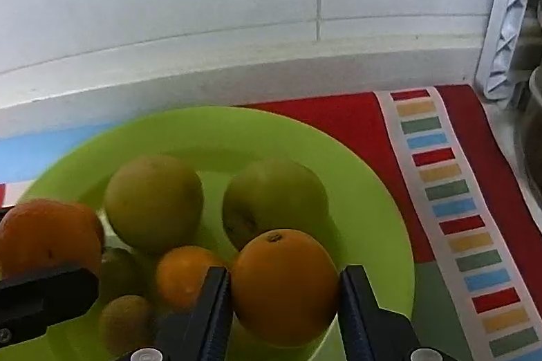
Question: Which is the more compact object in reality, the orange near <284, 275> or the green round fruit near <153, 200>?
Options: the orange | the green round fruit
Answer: the orange

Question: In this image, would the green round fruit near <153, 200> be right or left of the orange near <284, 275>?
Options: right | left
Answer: left

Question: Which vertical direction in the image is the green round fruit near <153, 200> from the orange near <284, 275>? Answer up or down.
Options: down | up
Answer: up

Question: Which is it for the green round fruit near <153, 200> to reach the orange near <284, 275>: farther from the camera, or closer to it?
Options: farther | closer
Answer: closer

